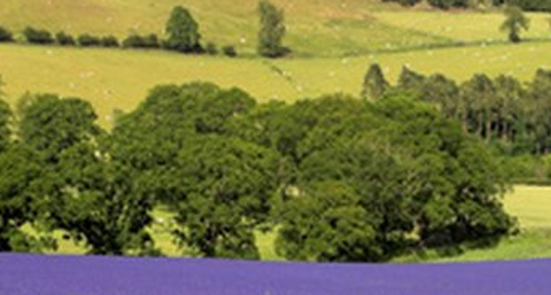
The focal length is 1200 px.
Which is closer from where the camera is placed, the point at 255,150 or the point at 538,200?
the point at 255,150

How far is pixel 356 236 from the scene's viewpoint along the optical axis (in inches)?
2139

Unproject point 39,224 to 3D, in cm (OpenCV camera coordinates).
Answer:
(-1061, 348, 5464)

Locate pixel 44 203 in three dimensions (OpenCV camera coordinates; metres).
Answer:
(-10.30, 2.52, 54.16)

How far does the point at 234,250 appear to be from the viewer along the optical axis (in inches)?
2159

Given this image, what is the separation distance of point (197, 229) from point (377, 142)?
1167 cm

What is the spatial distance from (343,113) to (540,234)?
14.8 meters

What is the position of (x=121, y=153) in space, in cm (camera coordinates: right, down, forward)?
(-743, 31, 5858)

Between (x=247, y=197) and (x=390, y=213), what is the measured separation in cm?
809

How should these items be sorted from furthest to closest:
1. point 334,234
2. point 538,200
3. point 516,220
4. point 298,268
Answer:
point 538,200, point 516,220, point 334,234, point 298,268

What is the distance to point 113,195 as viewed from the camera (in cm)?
5681

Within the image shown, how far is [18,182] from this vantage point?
53.9 metres

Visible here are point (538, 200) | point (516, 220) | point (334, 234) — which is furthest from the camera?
point (538, 200)

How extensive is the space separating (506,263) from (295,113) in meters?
30.1

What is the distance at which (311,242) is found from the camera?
54.5 m

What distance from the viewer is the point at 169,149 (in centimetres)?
5928

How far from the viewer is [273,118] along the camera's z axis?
72311 mm

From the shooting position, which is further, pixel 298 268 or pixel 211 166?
pixel 211 166

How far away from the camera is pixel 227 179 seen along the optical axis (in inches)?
2213

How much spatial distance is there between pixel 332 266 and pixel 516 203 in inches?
1415

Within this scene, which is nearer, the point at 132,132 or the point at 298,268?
the point at 298,268

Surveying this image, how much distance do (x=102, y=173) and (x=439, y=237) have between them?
59.6 ft

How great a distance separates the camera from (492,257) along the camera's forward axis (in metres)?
55.8
